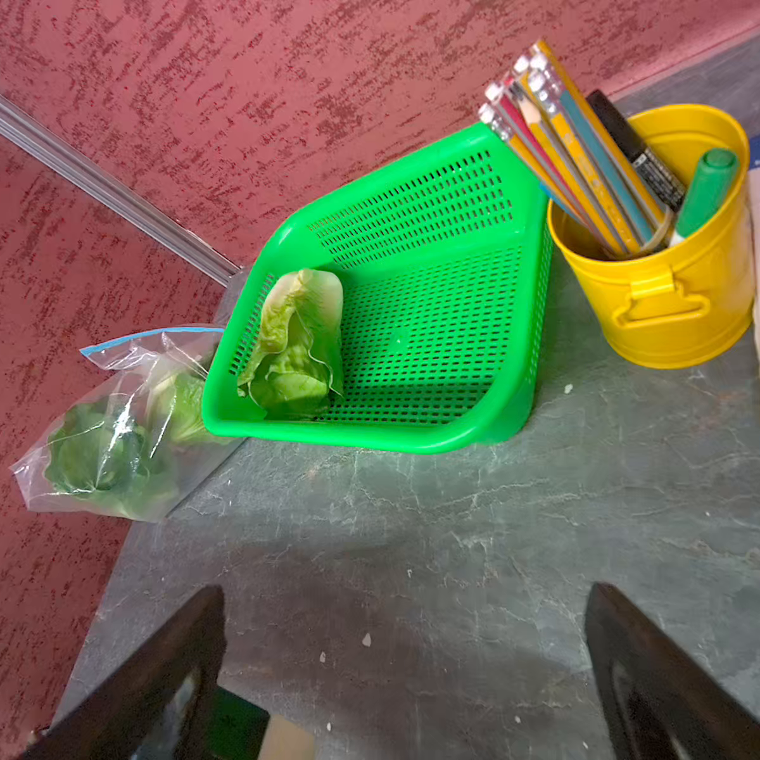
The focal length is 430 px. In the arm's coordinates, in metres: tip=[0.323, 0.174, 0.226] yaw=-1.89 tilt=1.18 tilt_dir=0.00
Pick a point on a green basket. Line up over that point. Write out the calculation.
Green basket: at (432, 241)
Where the gripper would land: (636, 662)
Gap right in the image ~ -0.092 m
Gap up in the image ~ 0.357 m
Image right, in the arm's axes = (cos(yaw), sin(yaw)) = (cos(-1.89), sin(-1.89)) = (-0.314, -0.949)
Image up, in the arm's axes = (-sin(yaw), cos(yaw)) = (0.949, -0.314)
Move = gap right * image right + gap up * image up = -0.092 * (-0.314, -0.949) + 0.357 * (0.949, -0.314) = (0.368, -0.025) m
Target = tip + move = (0.323, 0.174) + (0.368, -0.025) = (0.691, 0.149) m
Length of the move = sqrt(0.368**2 + (-0.025)**2) = 0.369 m
Lined up before moving (within 0.02 m)? 0.369 >= 0.02, so no
